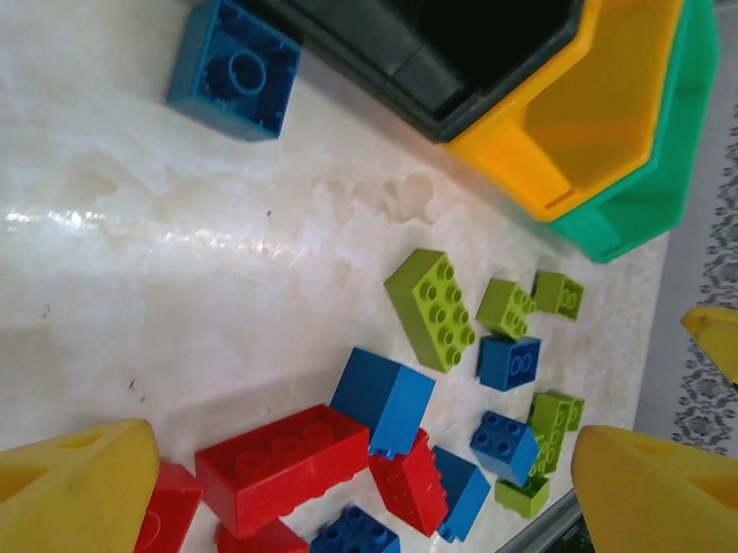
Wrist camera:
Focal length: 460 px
Suppose a person claims the lime green brick at pixel (423, 290) is closer to the lens than the blue brick at pixel (236, 63). Is that person wrong or right?
=> Wrong.
If a level laser beam moves upward across the image from its bottom, which of the blue brick at pixel (236, 63) or the lime green brick at pixel (423, 290) does it cross first?
=> The lime green brick.
Using top-left origin pixel coordinates, which of the lime green brick at pixel (423, 290) or the blue brick at pixel (236, 63) has the minimum vertical coordinate?
=> The blue brick.
If you push the blue brick at pixel (236, 63) toward the centre of the photo, on which side of it are you, left or right?
=> Left.
Turn the picture a quarter turn clockwise: would the lime green brick at pixel (423, 290) be below or above the blue brick at pixel (236, 63)?
=> Below.
In a depth image where larger numbers mean farther from the camera, which would have the smaller value, the blue brick at pixel (236, 63) or the lime green brick at pixel (423, 290)?
=> The blue brick.
